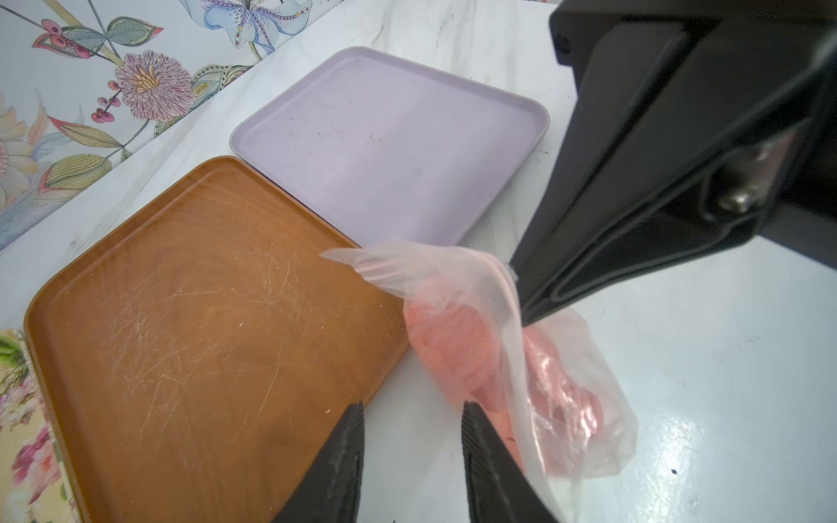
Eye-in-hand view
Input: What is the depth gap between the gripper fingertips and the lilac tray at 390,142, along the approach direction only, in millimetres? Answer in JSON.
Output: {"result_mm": 262}
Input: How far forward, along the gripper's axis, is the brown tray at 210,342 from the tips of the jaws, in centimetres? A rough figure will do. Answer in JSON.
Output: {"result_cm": 11}
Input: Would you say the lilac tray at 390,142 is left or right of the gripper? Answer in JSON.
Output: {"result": "left"}
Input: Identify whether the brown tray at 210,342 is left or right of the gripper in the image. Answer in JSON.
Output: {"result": "left"}
